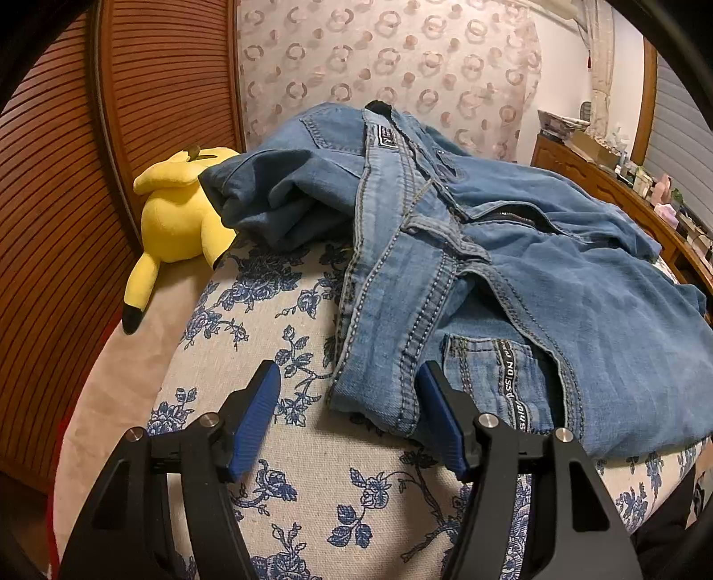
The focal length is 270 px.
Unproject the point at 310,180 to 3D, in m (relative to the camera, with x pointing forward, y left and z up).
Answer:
(0.140, 0.021, 0.066)

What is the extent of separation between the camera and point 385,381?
3.92 inches

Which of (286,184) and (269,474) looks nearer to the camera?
(269,474)

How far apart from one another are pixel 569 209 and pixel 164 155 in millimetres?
869

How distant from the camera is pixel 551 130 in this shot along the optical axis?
133.0 cm

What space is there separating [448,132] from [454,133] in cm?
5.1

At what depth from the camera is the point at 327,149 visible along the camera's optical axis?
215 millimetres

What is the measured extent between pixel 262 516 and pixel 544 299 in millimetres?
181

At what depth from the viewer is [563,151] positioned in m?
1.244

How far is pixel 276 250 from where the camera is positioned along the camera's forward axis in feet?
0.598

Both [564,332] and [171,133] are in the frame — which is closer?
[564,332]

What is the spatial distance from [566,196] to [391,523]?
379 mm

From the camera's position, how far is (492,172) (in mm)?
292

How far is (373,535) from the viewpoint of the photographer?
0.074 metres

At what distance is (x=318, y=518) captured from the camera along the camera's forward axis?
0.259ft

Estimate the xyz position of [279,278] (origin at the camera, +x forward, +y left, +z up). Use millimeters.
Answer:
(165, 43, 13)

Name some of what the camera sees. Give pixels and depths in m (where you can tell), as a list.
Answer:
- wooden slatted door (58,179)
- yellow plush toy (178,223): 0.391 m

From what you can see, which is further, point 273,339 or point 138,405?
point 138,405
